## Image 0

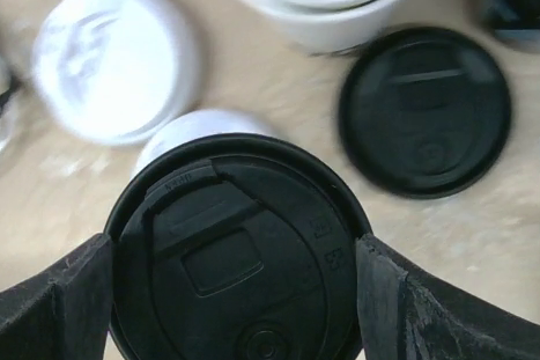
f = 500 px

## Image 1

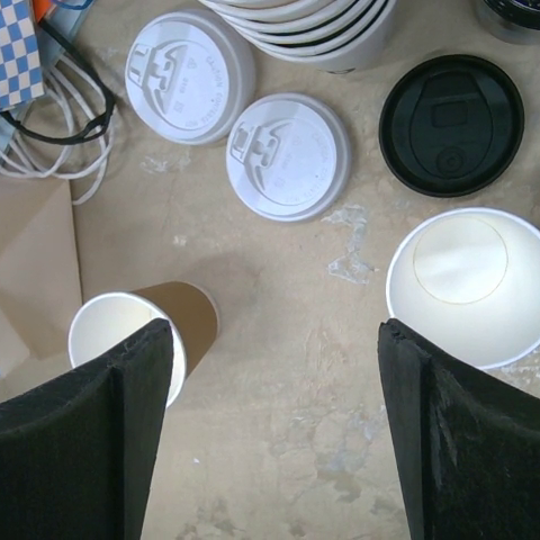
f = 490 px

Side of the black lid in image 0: right.
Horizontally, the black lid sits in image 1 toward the right.
